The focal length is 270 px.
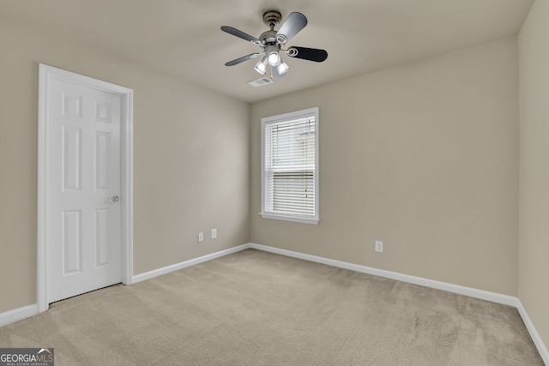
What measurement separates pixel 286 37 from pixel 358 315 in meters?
2.41

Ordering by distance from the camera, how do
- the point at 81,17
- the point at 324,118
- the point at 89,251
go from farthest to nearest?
the point at 324,118 > the point at 89,251 > the point at 81,17

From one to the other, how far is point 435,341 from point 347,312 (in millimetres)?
689

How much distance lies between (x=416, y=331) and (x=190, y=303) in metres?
2.00

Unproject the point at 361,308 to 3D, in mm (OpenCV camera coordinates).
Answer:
(816, 1174, 2518)

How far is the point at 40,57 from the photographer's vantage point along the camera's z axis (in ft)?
7.99

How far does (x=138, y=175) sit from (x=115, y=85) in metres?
1.02

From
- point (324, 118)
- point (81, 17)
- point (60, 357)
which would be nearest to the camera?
point (60, 357)

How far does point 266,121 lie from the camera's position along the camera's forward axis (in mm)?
4461

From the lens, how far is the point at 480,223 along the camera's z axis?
2686mm

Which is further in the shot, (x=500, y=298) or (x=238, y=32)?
(x=500, y=298)

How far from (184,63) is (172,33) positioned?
0.65 m

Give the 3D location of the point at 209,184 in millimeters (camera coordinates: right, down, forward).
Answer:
(-969, 26, 4020)

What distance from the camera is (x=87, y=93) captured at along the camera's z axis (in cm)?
279

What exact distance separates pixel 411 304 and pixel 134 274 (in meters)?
2.99

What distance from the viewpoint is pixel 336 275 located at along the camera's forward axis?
3357mm

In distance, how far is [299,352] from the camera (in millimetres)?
1881

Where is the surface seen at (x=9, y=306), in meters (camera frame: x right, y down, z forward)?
(-2.22, 1.04, 2.26)

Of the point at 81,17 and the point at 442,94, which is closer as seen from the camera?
the point at 81,17

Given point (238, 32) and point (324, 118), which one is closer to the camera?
point (238, 32)

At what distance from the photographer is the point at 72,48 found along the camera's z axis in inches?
104

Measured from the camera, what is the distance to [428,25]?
2.34 metres

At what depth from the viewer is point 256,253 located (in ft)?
14.3
